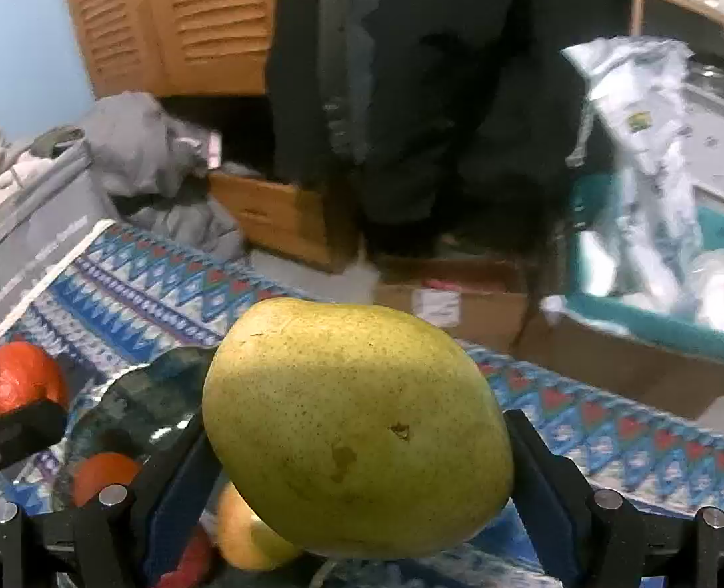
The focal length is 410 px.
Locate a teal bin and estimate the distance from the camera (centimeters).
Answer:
[711,335], 35.2 centimeters

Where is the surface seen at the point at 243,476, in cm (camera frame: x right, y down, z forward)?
(-2.8, 4.3, 8.7)

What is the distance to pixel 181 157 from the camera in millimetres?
769

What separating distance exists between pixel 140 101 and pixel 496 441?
90.9 centimetres

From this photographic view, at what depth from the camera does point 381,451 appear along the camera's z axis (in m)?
0.08

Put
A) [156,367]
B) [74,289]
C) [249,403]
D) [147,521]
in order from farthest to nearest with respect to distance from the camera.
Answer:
[74,289]
[156,367]
[249,403]
[147,521]

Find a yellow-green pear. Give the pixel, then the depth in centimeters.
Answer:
[359,428], 8.0 centimeters

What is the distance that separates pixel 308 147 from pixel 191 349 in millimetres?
374

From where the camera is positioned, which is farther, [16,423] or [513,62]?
[513,62]

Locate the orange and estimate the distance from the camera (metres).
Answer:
[20, 378], 0.116 metres

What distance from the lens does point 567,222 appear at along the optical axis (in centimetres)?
50.9

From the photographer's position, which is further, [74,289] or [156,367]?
[74,289]

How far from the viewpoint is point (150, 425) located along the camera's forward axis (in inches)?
12.75

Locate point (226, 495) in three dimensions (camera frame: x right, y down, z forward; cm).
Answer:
(-8.5, 12.5, 22.6)

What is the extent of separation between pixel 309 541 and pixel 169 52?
3.034ft

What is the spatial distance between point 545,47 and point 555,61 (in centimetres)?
2.1

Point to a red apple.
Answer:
(181, 568)

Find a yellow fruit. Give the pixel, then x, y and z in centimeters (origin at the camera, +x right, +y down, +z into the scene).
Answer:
[245,532], at (-6.9, 14.0, 20.7)

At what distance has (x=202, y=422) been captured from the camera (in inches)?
3.86

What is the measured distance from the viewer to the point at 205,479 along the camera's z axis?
91 millimetres

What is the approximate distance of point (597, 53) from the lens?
32.9 centimetres

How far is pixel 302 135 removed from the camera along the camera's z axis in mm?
588
